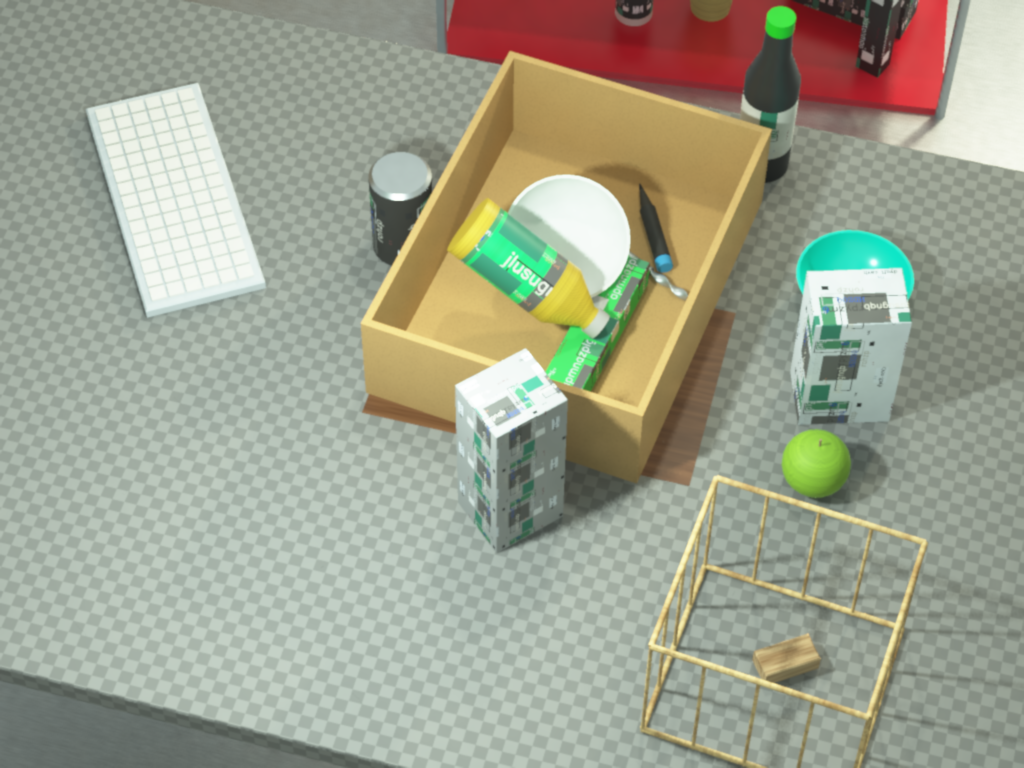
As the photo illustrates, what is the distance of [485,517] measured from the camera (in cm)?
240.2

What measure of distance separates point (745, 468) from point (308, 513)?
17.54 inches

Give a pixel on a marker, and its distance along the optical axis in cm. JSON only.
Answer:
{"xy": [654, 233], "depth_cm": 263.7}

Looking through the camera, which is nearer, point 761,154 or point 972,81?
point 761,154

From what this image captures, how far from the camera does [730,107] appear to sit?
3888mm

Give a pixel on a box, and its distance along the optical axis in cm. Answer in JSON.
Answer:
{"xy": [511, 449], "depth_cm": 229.1}

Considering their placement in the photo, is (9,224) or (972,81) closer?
(9,224)

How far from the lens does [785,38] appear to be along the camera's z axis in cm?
254.2

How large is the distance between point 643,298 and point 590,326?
0.396ft

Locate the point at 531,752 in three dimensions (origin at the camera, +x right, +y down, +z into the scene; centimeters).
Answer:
(1.8, 34.7, 229.8)

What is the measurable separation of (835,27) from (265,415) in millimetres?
1756

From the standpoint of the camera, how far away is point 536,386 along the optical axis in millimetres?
2292

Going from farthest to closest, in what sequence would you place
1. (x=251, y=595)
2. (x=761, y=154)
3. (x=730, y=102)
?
1. (x=730, y=102)
2. (x=761, y=154)
3. (x=251, y=595)

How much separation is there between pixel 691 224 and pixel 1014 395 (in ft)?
1.30

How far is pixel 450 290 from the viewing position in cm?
261.3

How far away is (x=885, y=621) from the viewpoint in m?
2.38

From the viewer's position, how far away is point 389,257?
2618mm

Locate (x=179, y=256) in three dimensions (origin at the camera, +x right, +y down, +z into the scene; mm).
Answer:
(-357, -137, 2620)

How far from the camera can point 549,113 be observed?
8.857 ft
